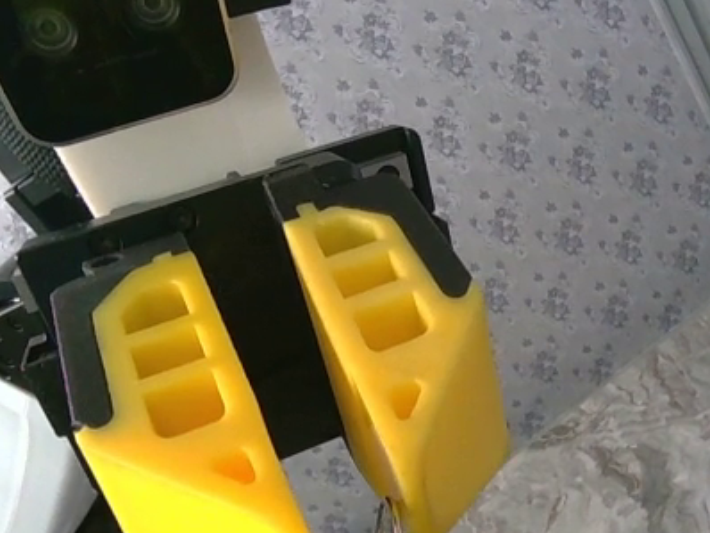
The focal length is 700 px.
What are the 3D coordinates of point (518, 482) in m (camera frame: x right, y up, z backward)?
(0.193, -0.256, -0.804)

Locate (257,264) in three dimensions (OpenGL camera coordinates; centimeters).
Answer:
(-2.1, 0.0, -15.6)

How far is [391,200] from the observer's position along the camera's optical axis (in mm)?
139

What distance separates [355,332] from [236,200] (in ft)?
0.176

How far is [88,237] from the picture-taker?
14.5 cm

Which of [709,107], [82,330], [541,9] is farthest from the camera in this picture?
[709,107]

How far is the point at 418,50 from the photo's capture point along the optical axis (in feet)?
2.468

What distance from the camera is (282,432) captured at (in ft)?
0.548

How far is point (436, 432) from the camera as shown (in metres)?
0.096

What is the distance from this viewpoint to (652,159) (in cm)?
83.4

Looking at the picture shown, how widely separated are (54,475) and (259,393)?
0.228 m

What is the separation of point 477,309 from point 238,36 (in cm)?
7.9

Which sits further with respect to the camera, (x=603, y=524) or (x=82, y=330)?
(x=603, y=524)

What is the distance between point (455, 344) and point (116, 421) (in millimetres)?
52

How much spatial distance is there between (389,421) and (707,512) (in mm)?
650

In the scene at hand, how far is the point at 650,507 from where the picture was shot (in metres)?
0.662

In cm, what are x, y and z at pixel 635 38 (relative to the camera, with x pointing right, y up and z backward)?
(31.9, 25.9, -78.7)

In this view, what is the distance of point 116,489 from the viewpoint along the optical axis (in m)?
0.101

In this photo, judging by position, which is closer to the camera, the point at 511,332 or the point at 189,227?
the point at 189,227

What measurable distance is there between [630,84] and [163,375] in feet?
2.649

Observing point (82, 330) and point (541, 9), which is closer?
point (82, 330)

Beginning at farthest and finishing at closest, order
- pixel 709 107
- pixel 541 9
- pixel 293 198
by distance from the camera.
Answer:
pixel 709 107 → pixel 541 9 → pixel 293 198

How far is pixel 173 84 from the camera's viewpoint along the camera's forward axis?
14.5 cm
